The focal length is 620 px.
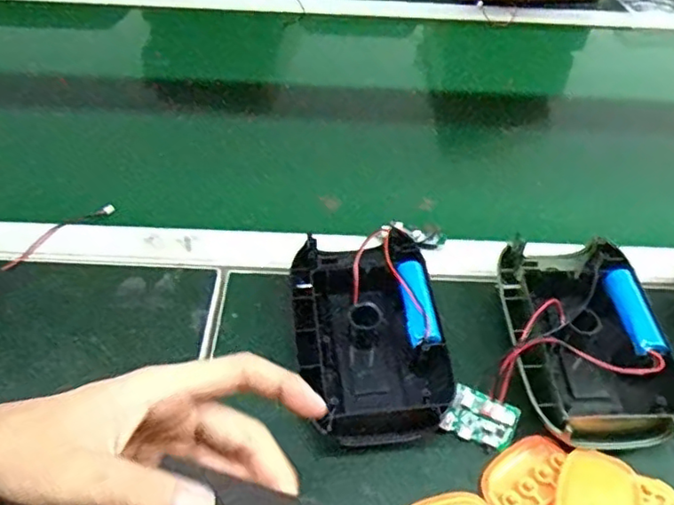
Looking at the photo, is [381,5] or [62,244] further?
[381,5]

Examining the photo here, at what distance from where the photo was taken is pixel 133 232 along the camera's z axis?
18.89 inches

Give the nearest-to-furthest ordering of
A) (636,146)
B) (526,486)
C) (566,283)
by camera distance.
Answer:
(526,486) → (566,283) → (636,146)

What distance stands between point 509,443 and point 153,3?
60.2cm

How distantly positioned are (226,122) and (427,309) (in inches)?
15.38

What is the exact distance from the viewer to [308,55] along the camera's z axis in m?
0.809

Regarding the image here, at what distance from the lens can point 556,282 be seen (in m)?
0.431

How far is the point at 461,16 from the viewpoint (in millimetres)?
788

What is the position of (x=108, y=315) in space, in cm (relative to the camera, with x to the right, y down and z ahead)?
(-16.3, 4.5, 44.6)

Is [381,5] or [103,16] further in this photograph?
[381,5]

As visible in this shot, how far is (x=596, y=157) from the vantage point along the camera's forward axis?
2.648ft

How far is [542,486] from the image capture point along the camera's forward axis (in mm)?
360

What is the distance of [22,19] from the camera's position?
0.684 m

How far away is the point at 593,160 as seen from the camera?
0.808 metres

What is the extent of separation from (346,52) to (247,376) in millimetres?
634

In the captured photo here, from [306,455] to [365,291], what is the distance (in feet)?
0.406

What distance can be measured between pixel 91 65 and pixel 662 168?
2.500 ft

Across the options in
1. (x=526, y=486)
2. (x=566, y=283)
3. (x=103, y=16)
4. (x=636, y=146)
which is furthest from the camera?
(x=636, y=146)

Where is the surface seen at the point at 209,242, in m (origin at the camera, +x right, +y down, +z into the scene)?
(-0.100, -0.008, 0.485)

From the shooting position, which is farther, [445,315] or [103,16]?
[103,16]

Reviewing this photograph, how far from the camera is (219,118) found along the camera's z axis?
0.691m

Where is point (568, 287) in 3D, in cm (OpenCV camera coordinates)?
(16.2, 2.4, 42.9)

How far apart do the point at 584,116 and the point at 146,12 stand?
544 mm
